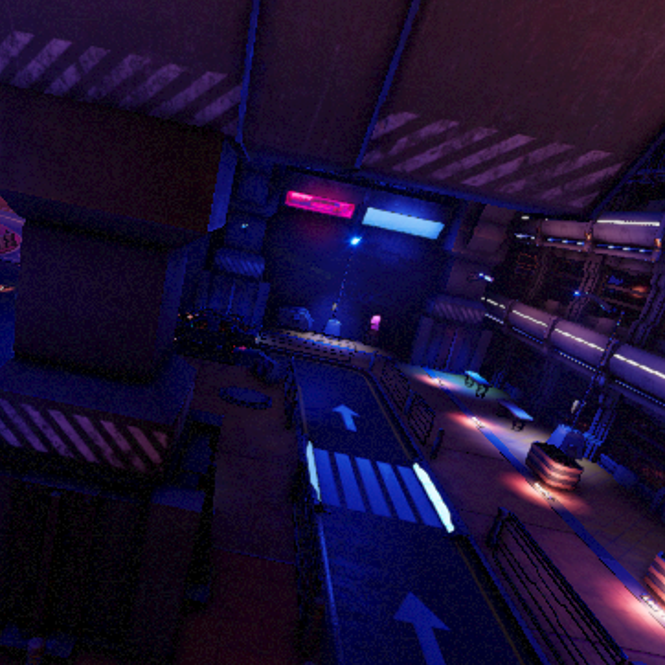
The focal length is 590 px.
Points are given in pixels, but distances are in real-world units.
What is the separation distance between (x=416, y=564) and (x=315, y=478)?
3.98 m

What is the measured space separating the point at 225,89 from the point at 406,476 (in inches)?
563

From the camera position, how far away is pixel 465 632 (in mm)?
11427

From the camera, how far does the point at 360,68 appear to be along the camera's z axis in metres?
6.56

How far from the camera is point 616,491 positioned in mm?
21928

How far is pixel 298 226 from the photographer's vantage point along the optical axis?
121 feet

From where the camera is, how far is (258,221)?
33.6 m

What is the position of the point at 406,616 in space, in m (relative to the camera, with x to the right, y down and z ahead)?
(1.46, 5.66, 11.39)

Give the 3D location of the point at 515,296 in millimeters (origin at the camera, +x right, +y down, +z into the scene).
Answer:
(9997, -1704, 36150)

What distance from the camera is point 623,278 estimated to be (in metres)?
27.3

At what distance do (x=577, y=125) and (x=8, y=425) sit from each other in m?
7.81

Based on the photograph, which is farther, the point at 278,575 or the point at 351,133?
the point at 278,575

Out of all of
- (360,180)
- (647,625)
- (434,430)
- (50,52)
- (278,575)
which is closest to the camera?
(50,52)

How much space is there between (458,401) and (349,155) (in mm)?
23120

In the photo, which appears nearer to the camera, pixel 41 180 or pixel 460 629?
pixel 41 180

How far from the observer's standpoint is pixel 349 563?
12.7 metres

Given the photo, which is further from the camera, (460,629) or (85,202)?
(460,629)

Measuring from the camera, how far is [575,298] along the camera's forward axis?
96.9ft

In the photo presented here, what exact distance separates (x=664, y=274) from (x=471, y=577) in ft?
50.2

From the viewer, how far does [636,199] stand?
27.9 metres

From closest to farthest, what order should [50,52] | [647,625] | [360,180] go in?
[50,52] < [647,625] < [360,180]

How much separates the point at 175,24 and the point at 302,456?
43.3 feet

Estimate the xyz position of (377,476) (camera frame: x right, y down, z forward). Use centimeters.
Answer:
(131, 448, 1803)
